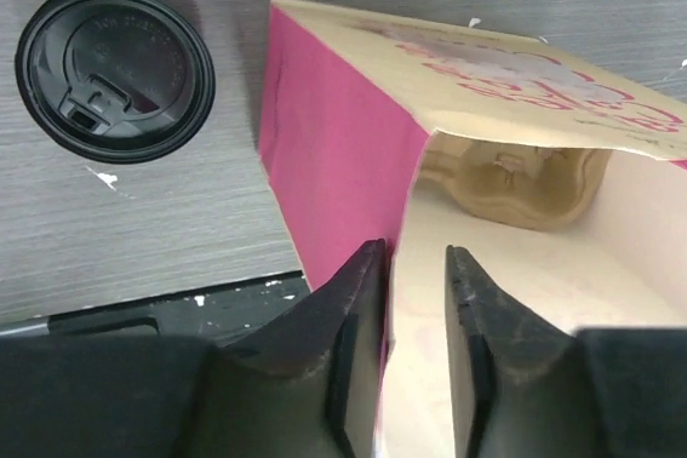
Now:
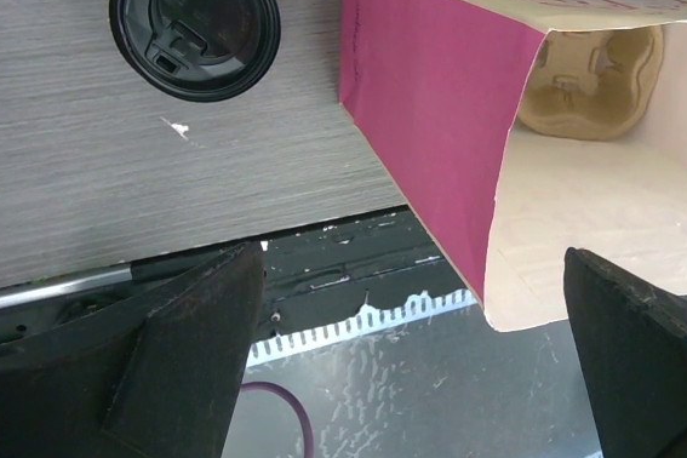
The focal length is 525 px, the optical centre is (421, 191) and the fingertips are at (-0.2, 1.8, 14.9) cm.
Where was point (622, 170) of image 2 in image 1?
[557, 266]
